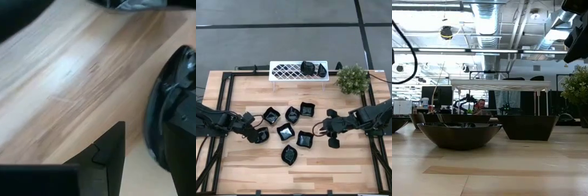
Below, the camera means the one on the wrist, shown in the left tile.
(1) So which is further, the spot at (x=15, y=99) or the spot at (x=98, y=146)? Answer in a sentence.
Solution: Out of the spot at (x=15, y=99) and the spot at (x=98, y=146), the one further from the camera is the spot at (x=15, y=99).
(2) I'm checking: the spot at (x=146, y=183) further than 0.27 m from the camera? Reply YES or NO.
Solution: NO.
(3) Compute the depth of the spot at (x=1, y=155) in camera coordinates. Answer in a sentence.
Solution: The spot at (x=1, y=155) lies at roughly 0.137 m from the camera.
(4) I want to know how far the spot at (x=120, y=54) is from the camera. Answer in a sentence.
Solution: From where the picture was taken, the spot at (x=120, y=54) is about 0.144 m away.
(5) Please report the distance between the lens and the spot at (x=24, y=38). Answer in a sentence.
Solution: The spot at (x=24, y=38) has a depth from the camera of 0.143 m.
